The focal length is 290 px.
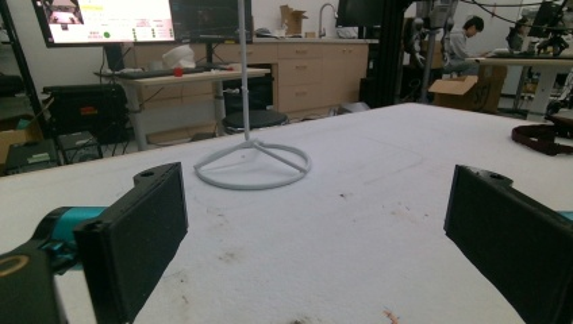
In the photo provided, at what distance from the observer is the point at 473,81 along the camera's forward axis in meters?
2.131

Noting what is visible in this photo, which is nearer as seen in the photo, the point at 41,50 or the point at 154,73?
the point at 154,73

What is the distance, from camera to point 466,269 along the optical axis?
19.0 cm

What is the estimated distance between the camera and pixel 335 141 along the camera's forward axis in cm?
44.7

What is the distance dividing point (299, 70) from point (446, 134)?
9.257ft

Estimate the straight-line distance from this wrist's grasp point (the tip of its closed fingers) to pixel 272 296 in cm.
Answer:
9.4

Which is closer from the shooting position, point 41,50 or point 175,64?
point 175,64

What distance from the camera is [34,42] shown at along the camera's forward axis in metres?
2.405

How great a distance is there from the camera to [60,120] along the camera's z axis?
2.308 meters

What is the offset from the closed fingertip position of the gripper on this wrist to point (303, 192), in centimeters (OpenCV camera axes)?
(0.7, 2.3, 18.0)

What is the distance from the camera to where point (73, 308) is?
165 mm

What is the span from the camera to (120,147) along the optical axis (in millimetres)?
2437

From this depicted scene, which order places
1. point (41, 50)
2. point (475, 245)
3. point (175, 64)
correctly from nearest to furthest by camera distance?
1. point (475, 245)
2. point (175, 64)
3. point (41, 50)

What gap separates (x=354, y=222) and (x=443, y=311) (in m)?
0.094

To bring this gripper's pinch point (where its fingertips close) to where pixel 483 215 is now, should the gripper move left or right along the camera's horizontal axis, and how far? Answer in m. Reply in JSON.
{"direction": "right", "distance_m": 0.045}

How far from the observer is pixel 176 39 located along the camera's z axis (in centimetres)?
171.4

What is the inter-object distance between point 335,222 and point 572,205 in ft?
0.680

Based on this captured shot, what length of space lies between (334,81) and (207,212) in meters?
3.385

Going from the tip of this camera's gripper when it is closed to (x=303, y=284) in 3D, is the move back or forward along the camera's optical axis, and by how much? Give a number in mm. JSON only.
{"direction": "forward", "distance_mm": 67}

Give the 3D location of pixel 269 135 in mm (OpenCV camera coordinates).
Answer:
(-28, -43, 475)

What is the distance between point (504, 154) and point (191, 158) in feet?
1.362

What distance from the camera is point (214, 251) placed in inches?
8.27

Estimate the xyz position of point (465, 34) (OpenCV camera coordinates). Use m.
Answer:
(2.187, -1.563, 3.557)

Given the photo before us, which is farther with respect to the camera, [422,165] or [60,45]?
[60,45]

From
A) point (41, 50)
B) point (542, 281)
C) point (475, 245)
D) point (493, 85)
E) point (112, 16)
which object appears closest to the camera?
point (542, 281)

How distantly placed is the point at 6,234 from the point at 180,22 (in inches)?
71.17

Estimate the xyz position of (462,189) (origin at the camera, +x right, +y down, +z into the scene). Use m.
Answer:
(0.054, 0.008, 0.090)
